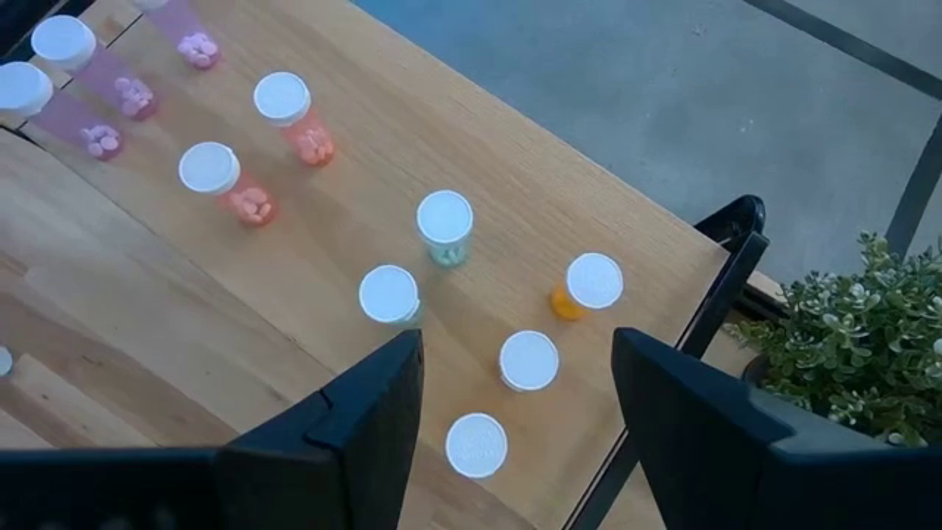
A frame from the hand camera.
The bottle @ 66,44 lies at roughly 24 centimeters from the camera.
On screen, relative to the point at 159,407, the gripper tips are higher.
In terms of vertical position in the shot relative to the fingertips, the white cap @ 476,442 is further down.
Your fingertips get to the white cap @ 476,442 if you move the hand 1 centimeter to the left, 9 centimeters down and 7 centimeters forward.
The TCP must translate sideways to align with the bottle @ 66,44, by 22 centimeters to the left.
